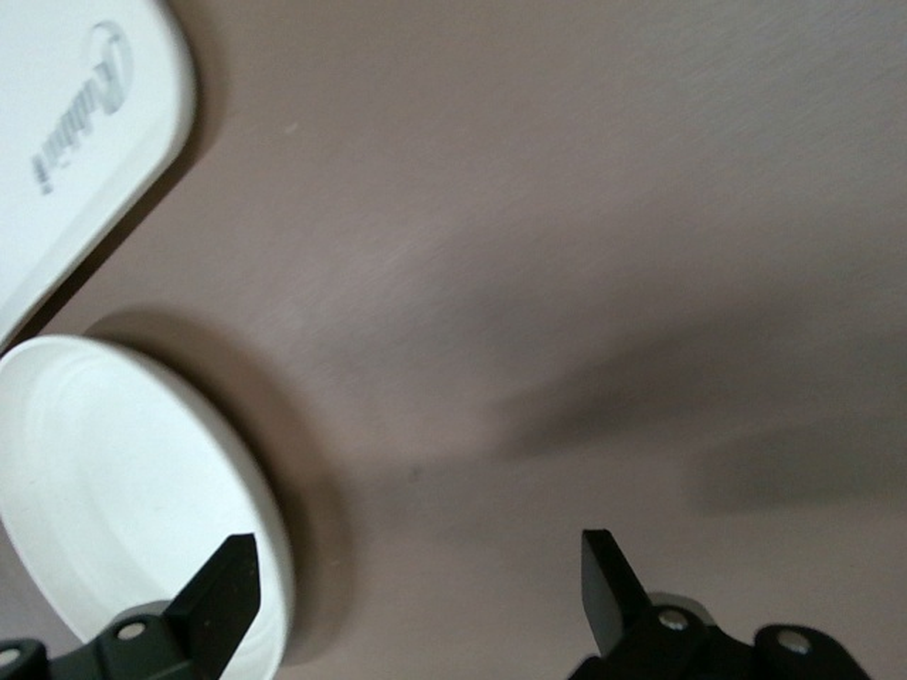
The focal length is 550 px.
1. How far forward must the end effector still travel before its fingertips draw even with the tray seen at (71, 157)? Reply in plain English.
8.2 centimetres ahead.
2. How far forward must the end effector still travel before its fingertips draw even with the plate seen at (115, 483)? Reply in plain English.
12.8 centimetres ahead.
3. Before grasping, in my camera's picture, do I need to go up or down to point straight at the tray seen at (71, 157)? Reply in plain English.
Up, in its own frame.
